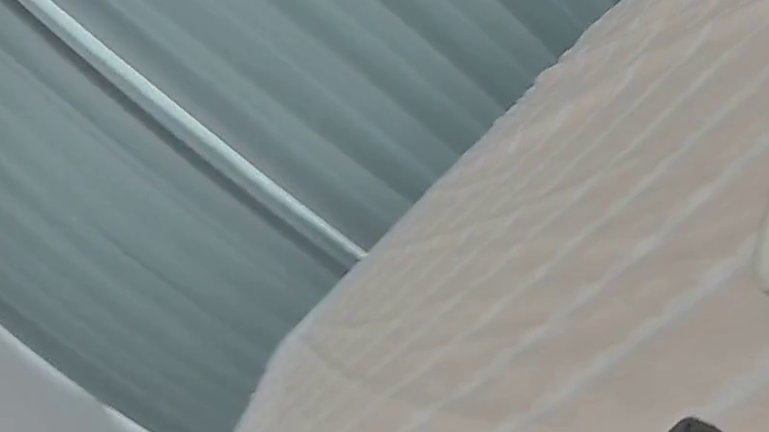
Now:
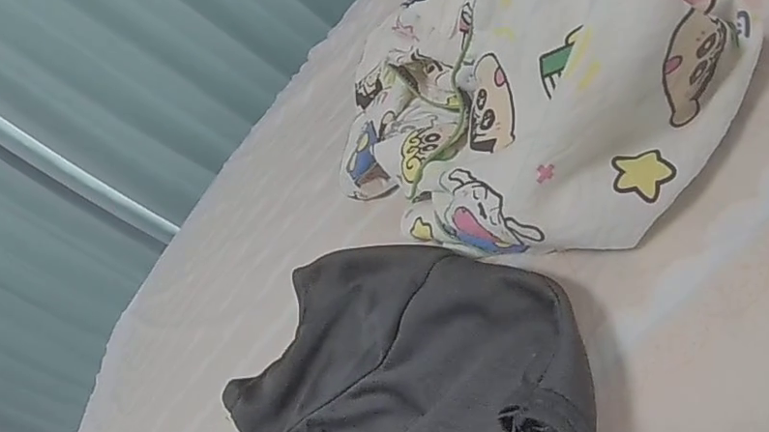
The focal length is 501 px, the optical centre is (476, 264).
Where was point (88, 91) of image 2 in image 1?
[282, 97]
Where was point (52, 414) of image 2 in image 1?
[203, 416]
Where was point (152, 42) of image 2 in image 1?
[355, 51]
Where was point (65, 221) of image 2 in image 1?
[242, 227]
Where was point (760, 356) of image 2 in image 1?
out of view
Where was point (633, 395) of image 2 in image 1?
out of view
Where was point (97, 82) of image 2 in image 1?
[292, 89]
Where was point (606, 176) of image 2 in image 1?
out of view
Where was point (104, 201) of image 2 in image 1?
[287, 212]
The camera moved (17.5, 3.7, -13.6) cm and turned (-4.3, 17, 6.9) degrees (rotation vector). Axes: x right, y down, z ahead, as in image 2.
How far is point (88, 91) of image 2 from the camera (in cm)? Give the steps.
Match in image 1: (282, 97)
Lens distortion: too large to triangulate
Estimated depth ≈ 121.3 cm
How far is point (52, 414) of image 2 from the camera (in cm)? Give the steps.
Match in image 1: (203, 416)
Lens distortion: too large to triangulate
Estimated depth ≈ 179.2 cm
